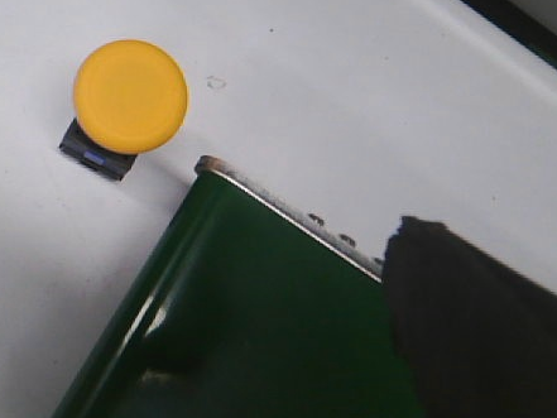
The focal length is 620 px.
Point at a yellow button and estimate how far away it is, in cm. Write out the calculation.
Position in the image: (131, 96)
Opposite edges: (75, 97), (187, 97)
Apparent span = 187 − 75 = 112 px
Physical span ≈ 3.7 cm
Depth = focal length × physical span / apparent span = 620 × 3.7 / 112 = 20.5 cm
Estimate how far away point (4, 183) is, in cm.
25.8
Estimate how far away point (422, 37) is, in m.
0.321
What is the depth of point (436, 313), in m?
0.096
